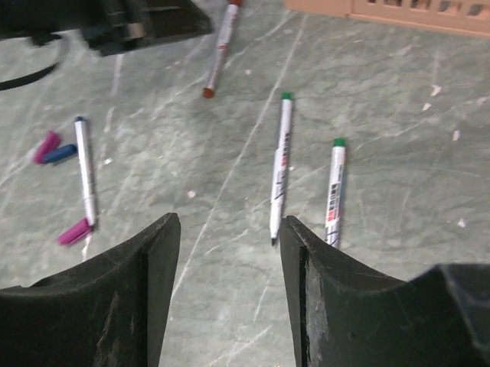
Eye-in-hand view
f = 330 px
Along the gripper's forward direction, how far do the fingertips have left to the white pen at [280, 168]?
11.1cm.
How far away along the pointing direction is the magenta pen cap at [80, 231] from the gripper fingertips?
10.1cm.
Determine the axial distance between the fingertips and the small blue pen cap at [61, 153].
18.5cm.
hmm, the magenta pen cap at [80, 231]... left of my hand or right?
Left.
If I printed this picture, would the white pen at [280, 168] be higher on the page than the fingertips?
Yes.
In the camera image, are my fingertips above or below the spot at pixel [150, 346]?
Above.
